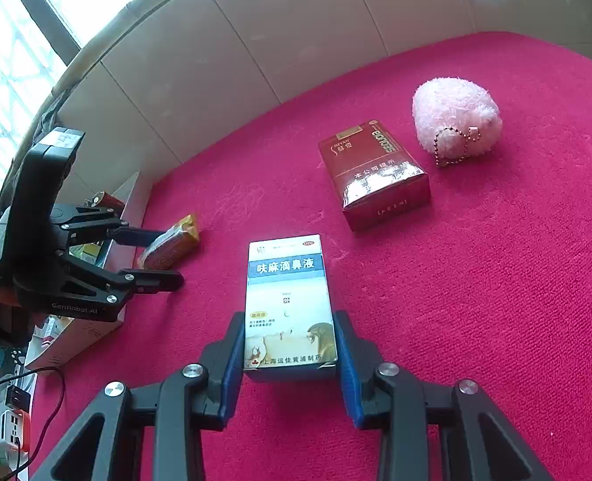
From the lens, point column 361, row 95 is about 284 mm away.
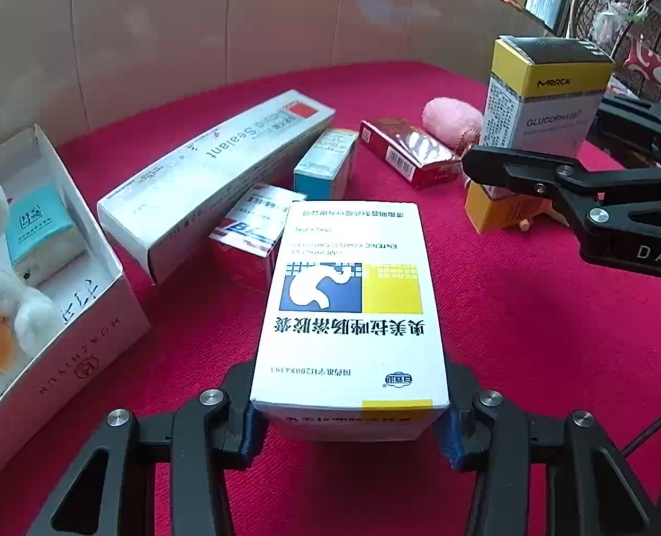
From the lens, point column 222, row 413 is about 75 mm away.
